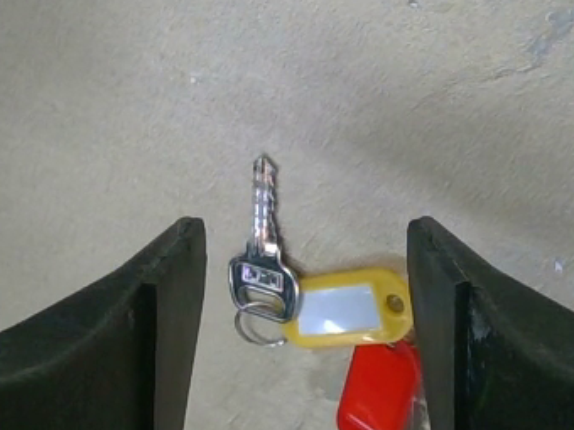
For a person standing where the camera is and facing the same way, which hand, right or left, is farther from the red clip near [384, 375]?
left
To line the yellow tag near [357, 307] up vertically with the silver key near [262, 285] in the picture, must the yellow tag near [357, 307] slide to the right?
no
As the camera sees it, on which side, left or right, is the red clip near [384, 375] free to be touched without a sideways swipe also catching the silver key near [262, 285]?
right
